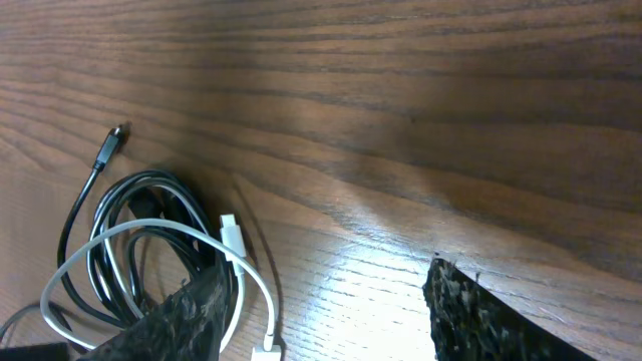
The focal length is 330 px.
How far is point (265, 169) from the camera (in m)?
0.161
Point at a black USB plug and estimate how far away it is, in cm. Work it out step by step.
Position in the image: (116, 135)
Endpoints: (95, 169), (123, 126)
Size in pixels = sqrt((123 - 95)^2 + (169 - 126)^2) = 51 px
Physical size ≈ 3.5 cm
Depth = focal length * physical size / size in pixels = 330 * 3.5 / 51 = 22.6 cm
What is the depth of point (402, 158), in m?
0.130
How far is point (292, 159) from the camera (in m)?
0.153
